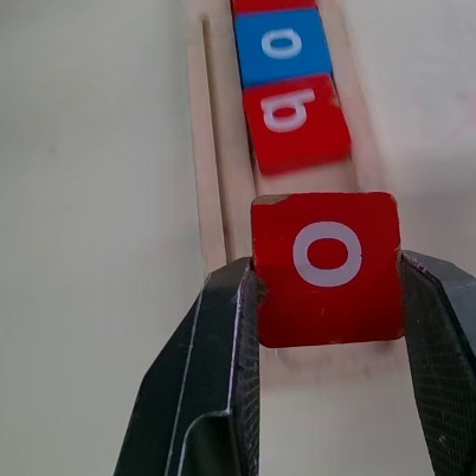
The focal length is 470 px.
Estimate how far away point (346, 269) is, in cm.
9.9
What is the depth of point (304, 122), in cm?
15.5
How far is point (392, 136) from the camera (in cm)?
16.2
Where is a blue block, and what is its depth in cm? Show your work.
Location: (282, 45)
Endpoints: (238, 51), (324, 38)
Span in the image = sqrt((324 - 238)^2 + (51 - 38)^2) = 87 px
Real span ≈ 3.2 cm
Distance from the camera = focal length * real span / span in the image = 470 * 3.2 / 87 = 17.3 cm
